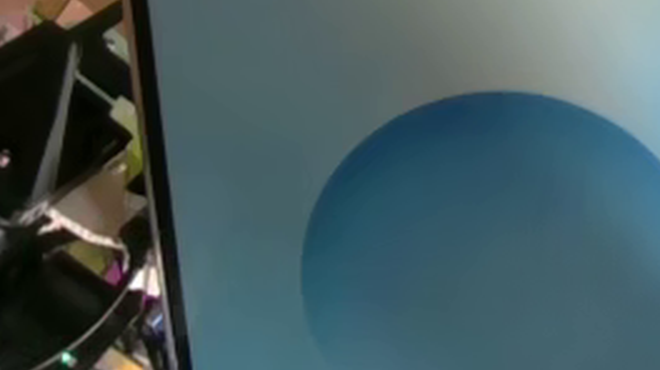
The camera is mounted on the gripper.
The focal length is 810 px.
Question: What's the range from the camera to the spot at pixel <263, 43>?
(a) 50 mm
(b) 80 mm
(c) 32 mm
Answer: b

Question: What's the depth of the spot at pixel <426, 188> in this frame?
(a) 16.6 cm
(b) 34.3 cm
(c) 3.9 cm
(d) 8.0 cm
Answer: d

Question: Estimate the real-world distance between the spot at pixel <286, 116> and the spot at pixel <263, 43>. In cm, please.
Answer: 0.7 cm

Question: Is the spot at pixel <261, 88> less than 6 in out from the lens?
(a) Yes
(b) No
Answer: a

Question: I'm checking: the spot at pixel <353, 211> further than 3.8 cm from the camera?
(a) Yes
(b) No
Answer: a

